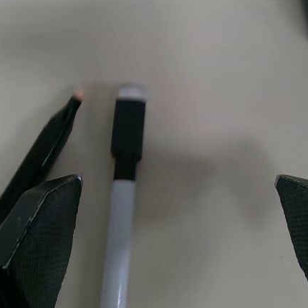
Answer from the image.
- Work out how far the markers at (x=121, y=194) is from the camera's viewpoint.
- It's roughly 115 millimeters from the lens.
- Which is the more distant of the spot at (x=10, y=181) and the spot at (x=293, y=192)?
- The spot at (x=10, y=181), I'd say.
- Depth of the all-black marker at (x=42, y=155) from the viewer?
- Close to 116 millimeters.
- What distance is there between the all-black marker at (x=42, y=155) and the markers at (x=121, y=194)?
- My estimate is 37 millimeters.
